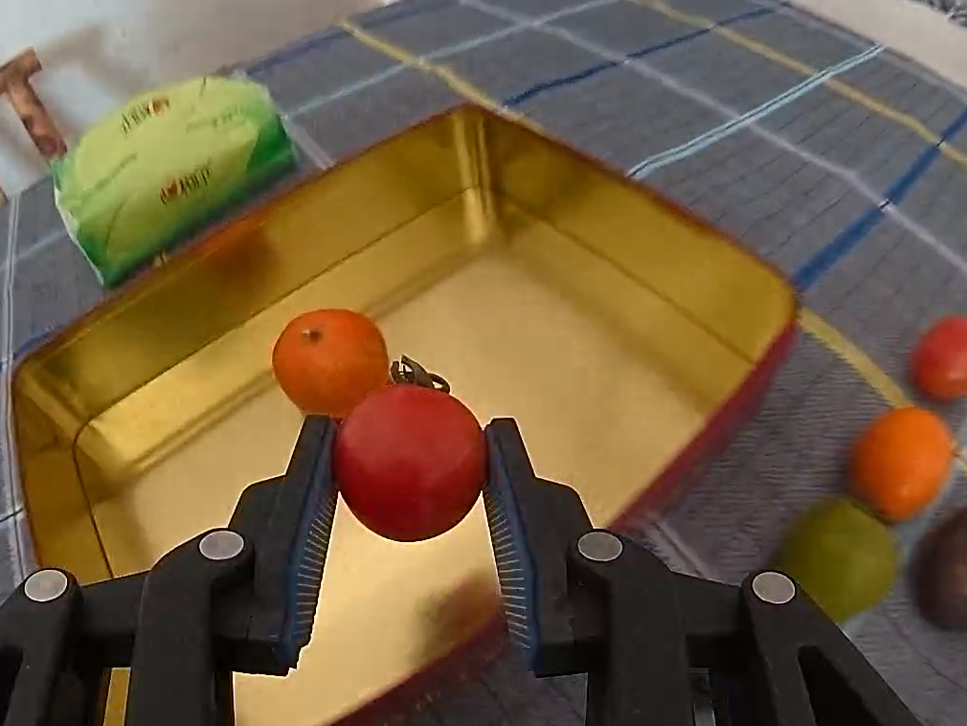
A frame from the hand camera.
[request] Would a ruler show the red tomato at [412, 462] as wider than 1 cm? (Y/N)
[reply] Y
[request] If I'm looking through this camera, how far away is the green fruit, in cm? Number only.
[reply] 11.4
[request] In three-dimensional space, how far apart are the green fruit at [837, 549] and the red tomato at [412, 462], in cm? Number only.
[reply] 12.1
